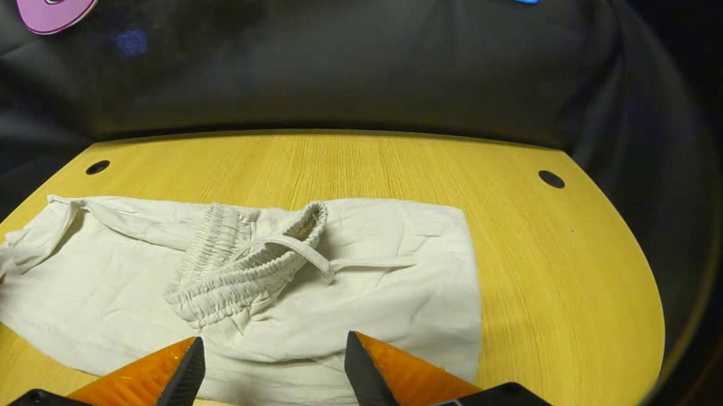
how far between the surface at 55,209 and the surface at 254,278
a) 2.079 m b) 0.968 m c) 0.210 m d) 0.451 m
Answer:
d
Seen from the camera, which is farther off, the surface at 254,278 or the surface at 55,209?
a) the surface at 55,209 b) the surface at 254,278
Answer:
a
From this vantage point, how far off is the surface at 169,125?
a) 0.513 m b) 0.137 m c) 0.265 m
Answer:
a
